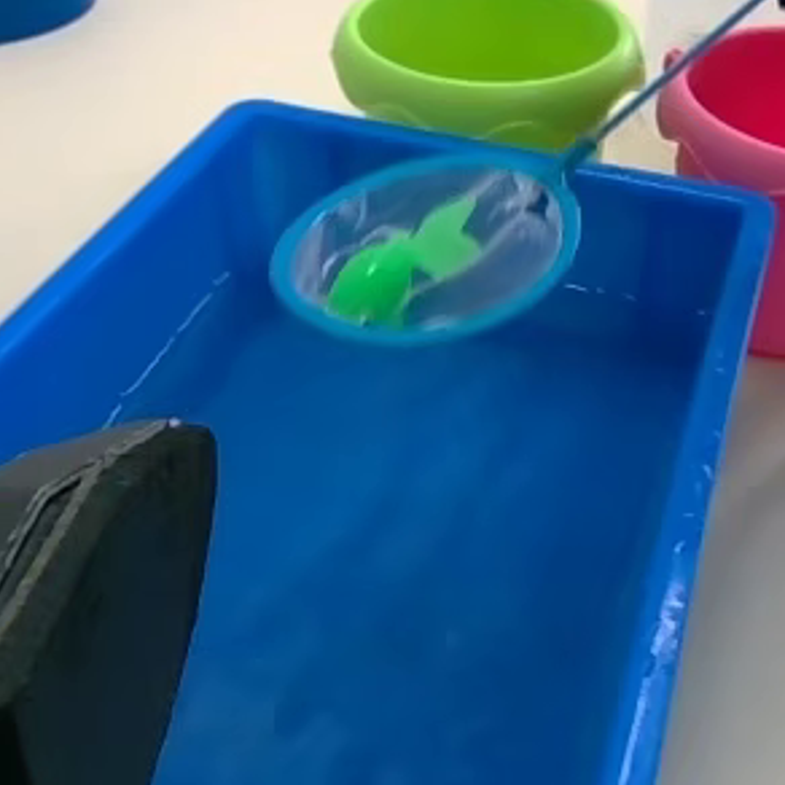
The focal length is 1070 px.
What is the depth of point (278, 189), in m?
0.373
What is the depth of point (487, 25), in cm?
44.1
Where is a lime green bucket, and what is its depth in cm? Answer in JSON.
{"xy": [506, 57], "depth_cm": 44.5}
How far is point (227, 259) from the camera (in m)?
0.368
